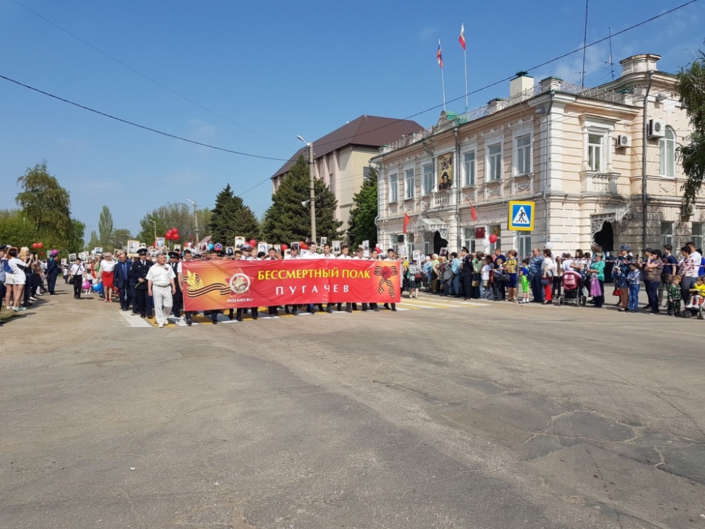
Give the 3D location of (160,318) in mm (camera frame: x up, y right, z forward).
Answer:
(-1327, -4726, 13148)

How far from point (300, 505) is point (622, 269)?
14946mm

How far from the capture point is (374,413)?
18.9 feet

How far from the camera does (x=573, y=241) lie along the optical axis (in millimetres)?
27484

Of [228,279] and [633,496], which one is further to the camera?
[228,279]

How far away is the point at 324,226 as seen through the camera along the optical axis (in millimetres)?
53375

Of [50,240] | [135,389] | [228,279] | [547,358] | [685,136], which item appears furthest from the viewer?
[50,240]

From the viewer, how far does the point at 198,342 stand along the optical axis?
34.9ft

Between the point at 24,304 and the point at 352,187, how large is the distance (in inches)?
1819

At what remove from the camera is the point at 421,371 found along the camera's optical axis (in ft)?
25.1

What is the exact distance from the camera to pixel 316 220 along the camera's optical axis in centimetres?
5272

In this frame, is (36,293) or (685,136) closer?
(36,293)

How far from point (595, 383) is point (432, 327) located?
5409 mm

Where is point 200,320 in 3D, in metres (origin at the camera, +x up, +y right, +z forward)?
(-1.50, -4.06, 14.30)

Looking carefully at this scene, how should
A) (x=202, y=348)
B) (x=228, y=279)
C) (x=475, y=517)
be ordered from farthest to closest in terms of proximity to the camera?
(x=228, y=279) → (x=202, y=348) → (x=475, y=517)

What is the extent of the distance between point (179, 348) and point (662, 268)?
13232mm

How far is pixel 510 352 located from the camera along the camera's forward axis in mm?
8945

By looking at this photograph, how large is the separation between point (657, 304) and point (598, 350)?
8113mm

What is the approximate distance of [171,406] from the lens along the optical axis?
6.20m

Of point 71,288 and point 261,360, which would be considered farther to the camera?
point 71,288

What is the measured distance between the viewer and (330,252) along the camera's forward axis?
64.7 ft

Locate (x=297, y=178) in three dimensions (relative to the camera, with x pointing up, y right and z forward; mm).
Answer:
(8867, -5617, 54938)

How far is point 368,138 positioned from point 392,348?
55.5 m
